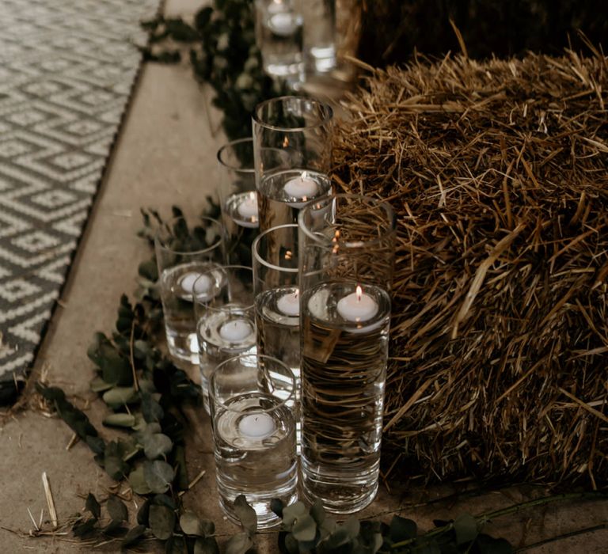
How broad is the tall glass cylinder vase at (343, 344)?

80 mm

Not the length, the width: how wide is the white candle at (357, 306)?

36 mm

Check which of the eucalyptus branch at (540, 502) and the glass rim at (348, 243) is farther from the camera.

the eucalyptus branch

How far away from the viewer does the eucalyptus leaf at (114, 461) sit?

1236 mm

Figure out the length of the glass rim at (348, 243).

89 mm

